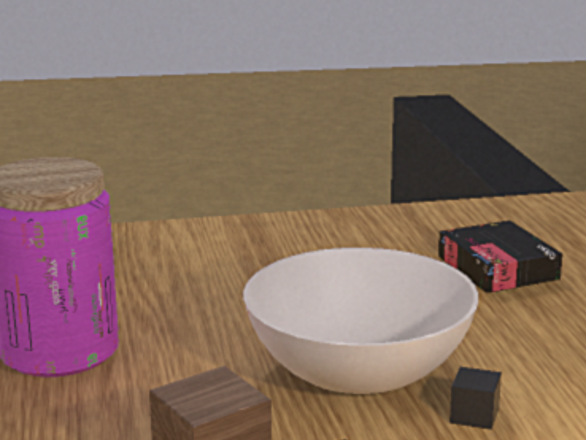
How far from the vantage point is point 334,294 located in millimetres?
859

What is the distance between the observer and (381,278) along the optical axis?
86.0 cm

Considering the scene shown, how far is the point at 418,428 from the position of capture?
73.3 cm

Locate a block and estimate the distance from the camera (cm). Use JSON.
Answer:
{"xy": [475, 397], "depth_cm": 72.4}

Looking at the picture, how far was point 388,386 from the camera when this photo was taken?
749 millimetres

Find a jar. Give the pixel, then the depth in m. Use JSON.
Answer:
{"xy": [51, 266], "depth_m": 0.770}

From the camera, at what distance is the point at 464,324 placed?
746 mm

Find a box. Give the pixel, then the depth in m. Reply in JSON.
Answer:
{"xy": [499, 256], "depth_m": 0.936}

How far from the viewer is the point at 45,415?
0.758 metres

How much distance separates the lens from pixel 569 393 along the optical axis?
30.38 inches

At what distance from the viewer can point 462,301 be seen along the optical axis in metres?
0.805
